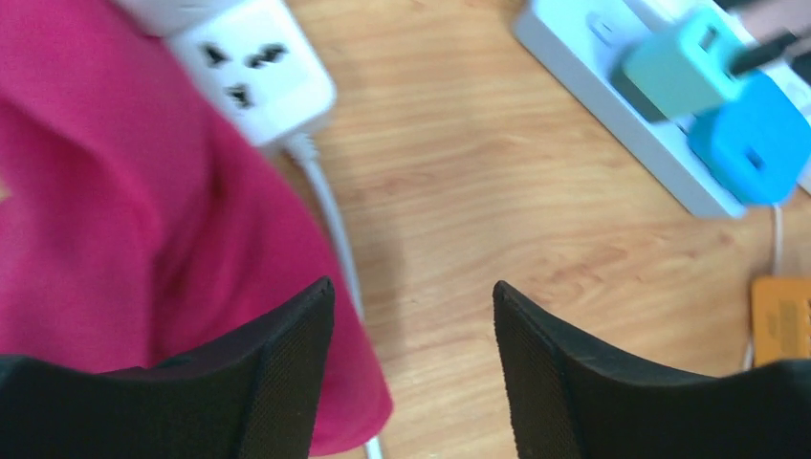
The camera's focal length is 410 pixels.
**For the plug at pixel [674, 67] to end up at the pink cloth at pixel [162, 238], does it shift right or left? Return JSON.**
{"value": "left"}

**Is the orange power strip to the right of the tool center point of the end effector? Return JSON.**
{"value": true}

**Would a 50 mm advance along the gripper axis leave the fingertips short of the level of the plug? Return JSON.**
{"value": true}

